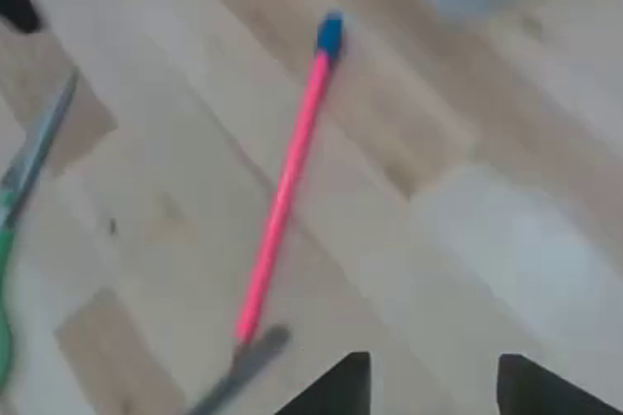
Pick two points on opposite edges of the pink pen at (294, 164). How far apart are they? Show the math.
Actual size ≈ 17.3 cm
Endpoints: (244, 344), (337, 13)
Size in pixels = sqrt((337 - 244)^2 + (344 - 13)^2) = 344 px
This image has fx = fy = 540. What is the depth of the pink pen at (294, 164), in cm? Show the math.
Distance = focal length * actual size / size in pixels = 540 * 17.3 / 344 = 27.2 cm
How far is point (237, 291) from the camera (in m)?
0.256
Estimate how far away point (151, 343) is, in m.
0.258
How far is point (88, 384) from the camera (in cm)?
26.0
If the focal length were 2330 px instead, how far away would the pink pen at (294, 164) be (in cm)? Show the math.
Distance = focal length * actual size / size in pixels = 2330 * 17.3 / 344 = 117.2 cm
